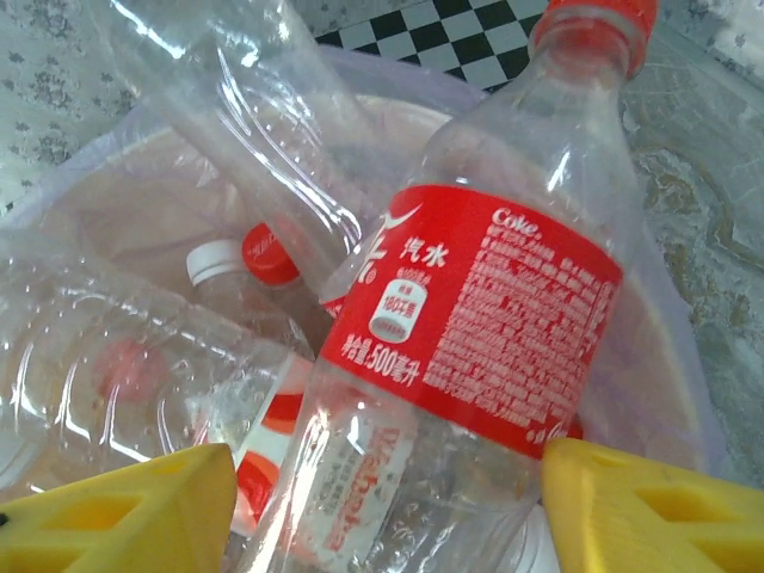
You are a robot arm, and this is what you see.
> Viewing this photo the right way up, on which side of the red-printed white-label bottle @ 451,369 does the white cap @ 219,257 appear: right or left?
Left.
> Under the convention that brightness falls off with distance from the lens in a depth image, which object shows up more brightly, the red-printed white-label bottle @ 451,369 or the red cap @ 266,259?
The red-printed white-label bottle.
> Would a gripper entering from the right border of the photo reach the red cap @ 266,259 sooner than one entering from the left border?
No.
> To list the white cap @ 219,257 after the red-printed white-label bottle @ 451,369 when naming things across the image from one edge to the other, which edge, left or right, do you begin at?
Right.
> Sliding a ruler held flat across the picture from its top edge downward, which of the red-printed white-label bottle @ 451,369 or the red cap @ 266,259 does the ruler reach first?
The red cap.
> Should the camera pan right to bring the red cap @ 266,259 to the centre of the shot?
No.
